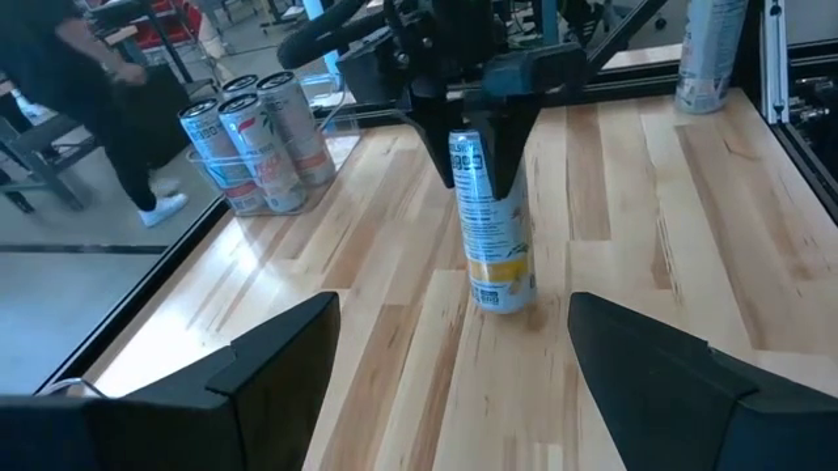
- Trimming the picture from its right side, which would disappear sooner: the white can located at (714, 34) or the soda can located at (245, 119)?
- the white can
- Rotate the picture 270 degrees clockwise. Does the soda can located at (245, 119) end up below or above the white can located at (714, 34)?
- below
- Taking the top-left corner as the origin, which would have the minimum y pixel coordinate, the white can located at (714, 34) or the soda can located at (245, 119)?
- the white can
